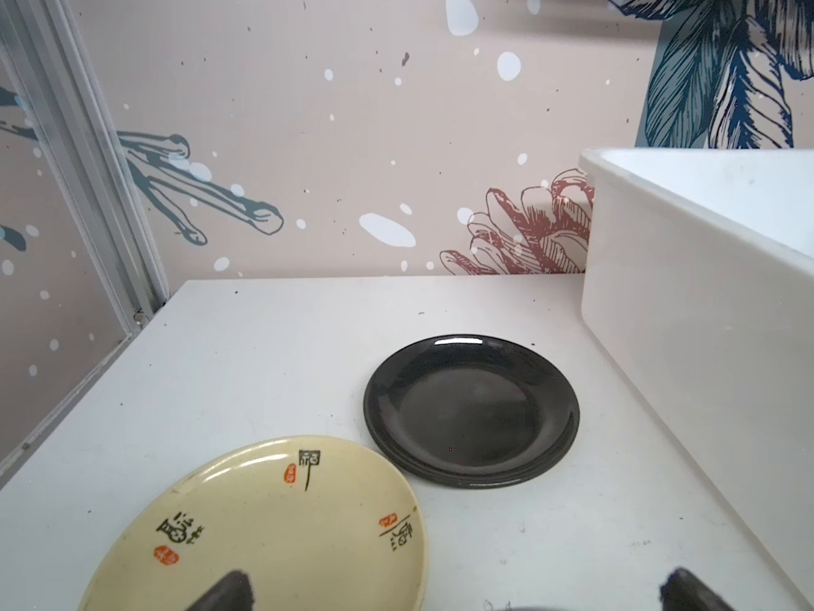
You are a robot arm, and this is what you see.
Input: In this image, would the black plate seen at <472, 413> be right or left of the cream plate seen at <304, 512>?
Output: Right
Input: With fingers that open to 30 cm, is the black plate seen at <472, 413> narrow enough for the gripper to close around it?
Output: Yes
Input: The cream plate seen at <304, 512> stays where it is. Does the black plate seen at <472, 413> need to move up or down in the image to get there?
Output: Down
